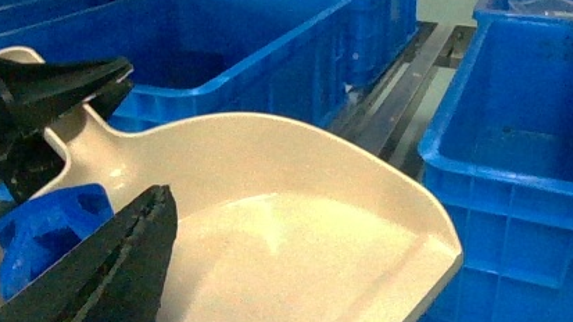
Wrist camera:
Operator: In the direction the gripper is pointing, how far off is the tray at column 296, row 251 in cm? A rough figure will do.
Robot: 15
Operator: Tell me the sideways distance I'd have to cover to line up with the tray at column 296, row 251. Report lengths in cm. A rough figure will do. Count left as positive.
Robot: 4
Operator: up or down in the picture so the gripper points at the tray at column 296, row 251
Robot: down
